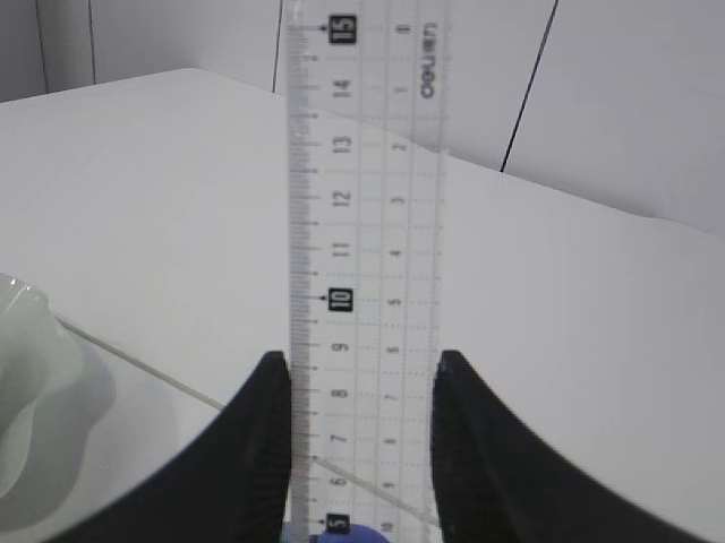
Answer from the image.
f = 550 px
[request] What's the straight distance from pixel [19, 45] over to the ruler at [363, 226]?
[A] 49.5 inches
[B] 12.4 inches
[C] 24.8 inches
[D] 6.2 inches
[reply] A
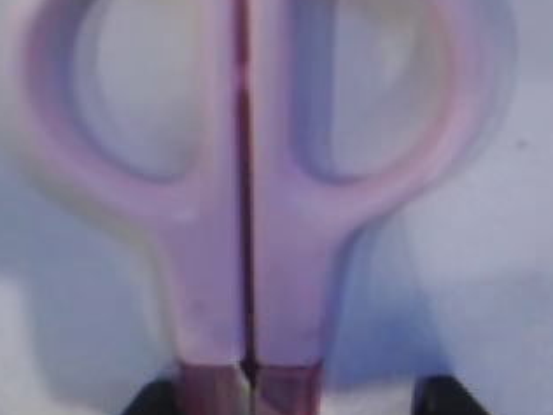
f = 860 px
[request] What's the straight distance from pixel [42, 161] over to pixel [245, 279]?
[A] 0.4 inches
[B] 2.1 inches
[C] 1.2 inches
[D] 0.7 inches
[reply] C
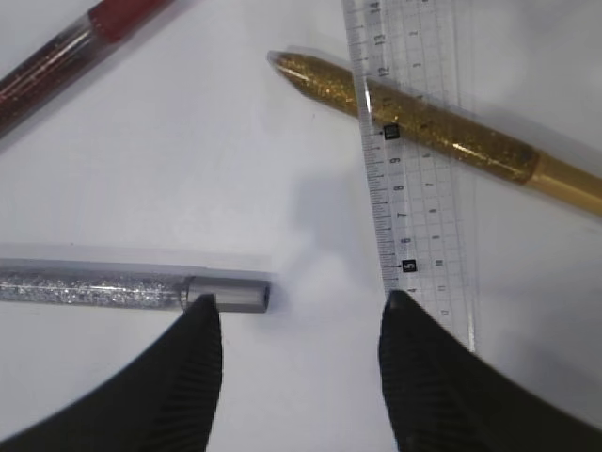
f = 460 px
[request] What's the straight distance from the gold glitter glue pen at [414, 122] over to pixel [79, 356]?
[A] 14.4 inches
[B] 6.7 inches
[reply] B
